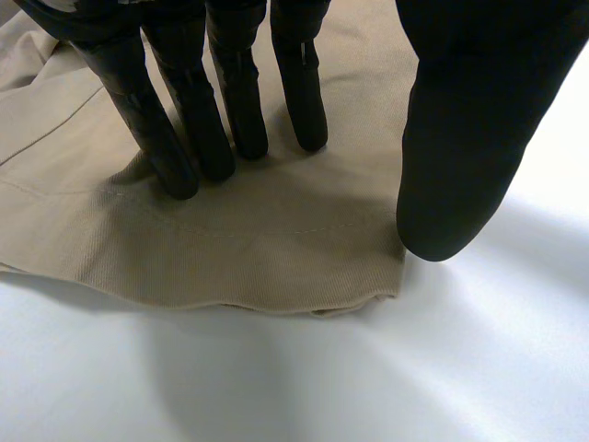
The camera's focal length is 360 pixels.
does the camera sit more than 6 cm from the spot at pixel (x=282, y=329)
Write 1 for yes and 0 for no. 1
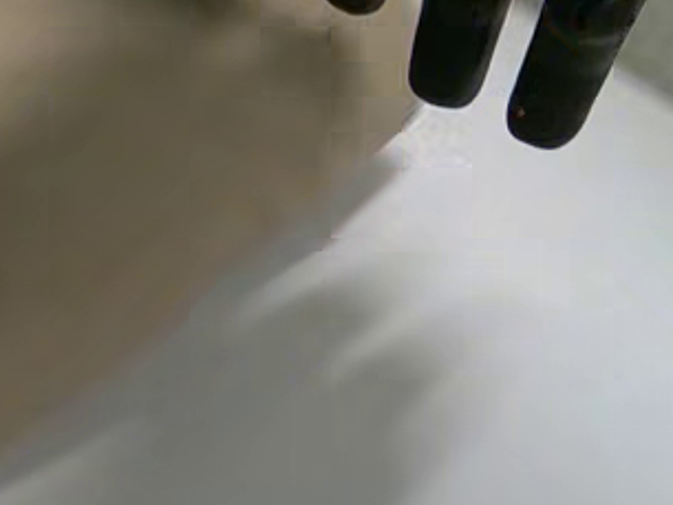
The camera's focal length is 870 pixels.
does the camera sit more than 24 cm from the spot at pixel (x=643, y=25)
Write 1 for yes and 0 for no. 1
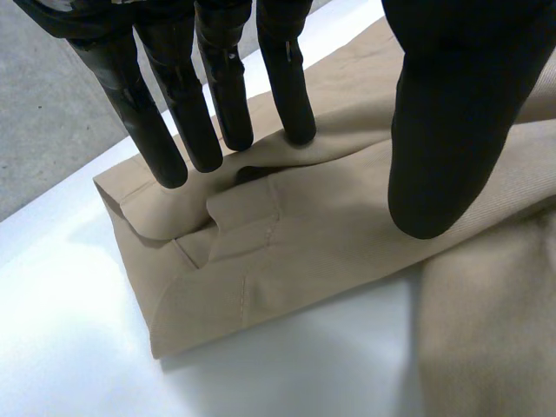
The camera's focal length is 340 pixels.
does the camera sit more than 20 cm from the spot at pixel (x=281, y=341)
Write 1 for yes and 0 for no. 0
